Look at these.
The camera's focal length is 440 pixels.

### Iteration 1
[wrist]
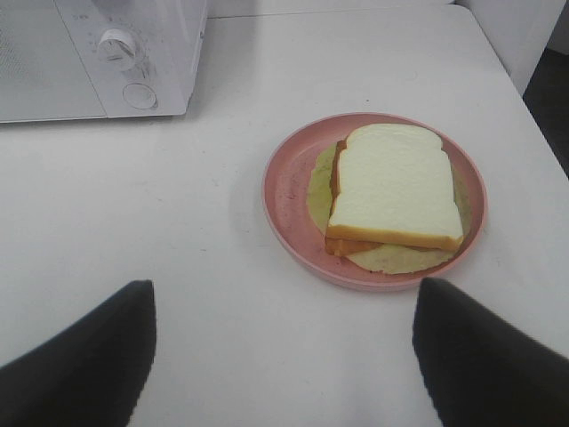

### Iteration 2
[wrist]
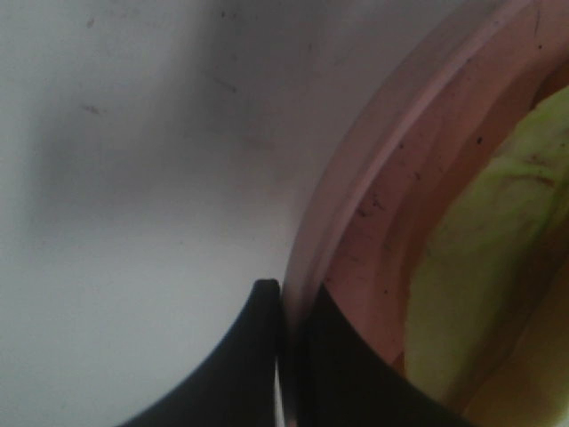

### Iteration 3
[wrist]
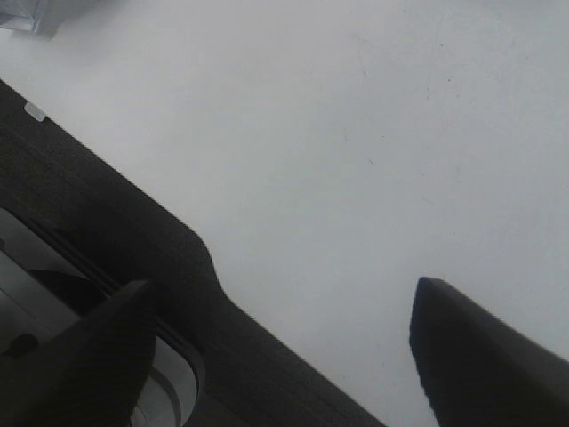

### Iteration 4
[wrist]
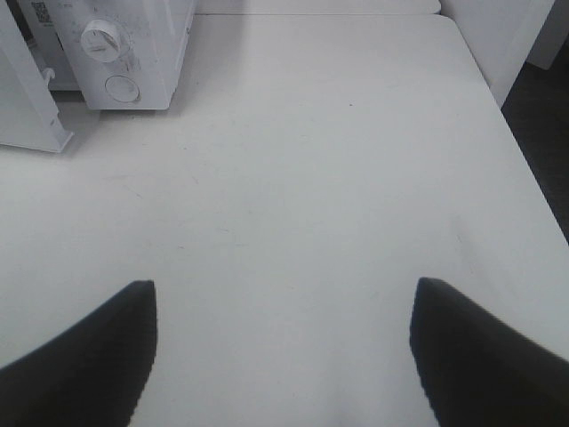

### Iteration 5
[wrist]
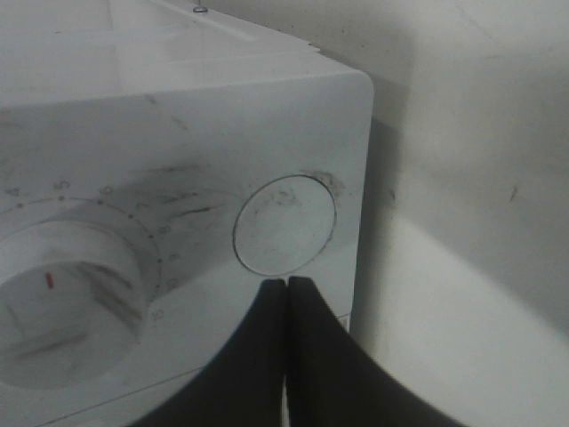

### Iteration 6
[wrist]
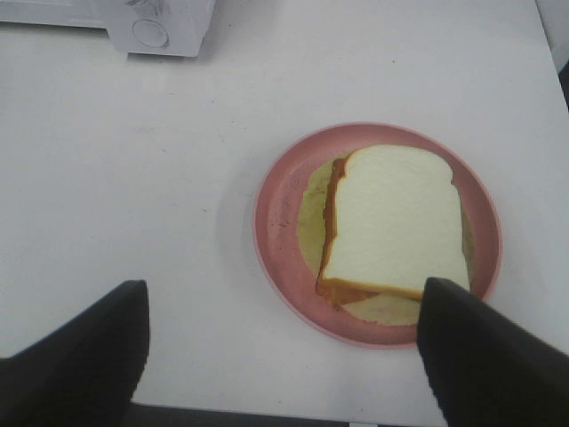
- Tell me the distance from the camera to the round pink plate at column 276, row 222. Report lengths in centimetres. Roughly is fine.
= 40
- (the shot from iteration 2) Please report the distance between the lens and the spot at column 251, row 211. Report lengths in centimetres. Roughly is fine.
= 18
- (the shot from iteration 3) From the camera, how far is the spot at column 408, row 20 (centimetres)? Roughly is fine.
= 40
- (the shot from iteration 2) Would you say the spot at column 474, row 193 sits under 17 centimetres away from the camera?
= Yes
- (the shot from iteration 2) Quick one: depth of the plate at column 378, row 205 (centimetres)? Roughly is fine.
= 12
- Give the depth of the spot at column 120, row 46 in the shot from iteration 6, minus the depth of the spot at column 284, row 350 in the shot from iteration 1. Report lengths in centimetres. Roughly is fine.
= 13
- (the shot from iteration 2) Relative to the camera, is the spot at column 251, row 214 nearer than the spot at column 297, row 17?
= No
